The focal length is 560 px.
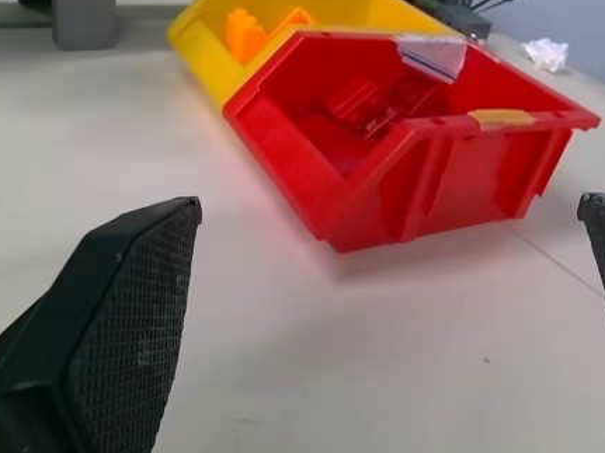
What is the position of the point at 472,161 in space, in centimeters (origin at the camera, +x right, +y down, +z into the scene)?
(8.7, -3.3, 27.8)

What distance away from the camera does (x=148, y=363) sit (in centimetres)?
7.8

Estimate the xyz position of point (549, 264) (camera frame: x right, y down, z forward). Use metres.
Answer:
(0.139, 0.021, 0.305)

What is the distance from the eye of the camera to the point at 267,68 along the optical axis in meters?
0.320

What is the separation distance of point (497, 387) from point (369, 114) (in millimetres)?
177

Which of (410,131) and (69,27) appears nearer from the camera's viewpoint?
(410,131)

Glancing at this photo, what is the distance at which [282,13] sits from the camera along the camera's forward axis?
1.393 ft

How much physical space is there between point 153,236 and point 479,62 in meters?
0.336

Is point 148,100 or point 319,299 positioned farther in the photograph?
point 148,100

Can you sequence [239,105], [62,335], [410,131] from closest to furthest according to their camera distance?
[62,335] < [410,131] < [239,105]

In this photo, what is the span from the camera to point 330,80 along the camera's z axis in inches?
13.47

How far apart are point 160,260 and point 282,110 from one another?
0.859 feet

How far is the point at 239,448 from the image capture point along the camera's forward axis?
0.185 meters

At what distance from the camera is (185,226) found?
98mm

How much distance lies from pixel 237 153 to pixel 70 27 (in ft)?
0.570

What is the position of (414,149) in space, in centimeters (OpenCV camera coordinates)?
(5.2, -3.6, 25.2)

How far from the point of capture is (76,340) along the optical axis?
0.208 feet

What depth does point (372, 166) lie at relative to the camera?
0.247 metres

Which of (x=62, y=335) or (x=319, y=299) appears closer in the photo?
(x=62, y=335)

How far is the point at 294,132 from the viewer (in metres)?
0.288

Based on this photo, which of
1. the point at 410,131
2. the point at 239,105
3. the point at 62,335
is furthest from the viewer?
the point at 239,105

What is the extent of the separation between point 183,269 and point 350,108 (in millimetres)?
254
